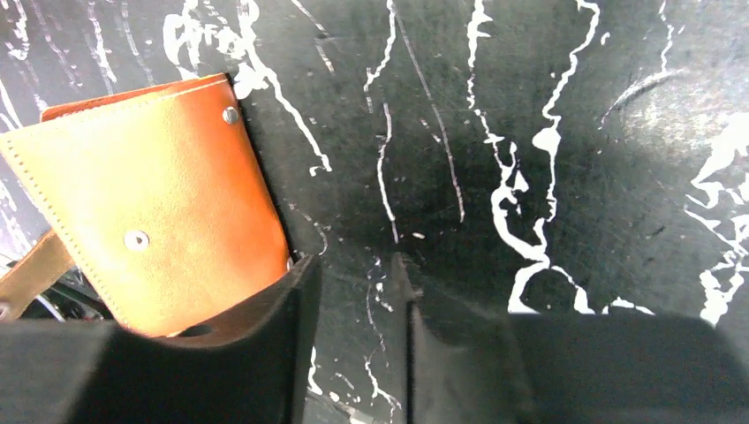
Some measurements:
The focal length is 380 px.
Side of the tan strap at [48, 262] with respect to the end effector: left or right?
Left
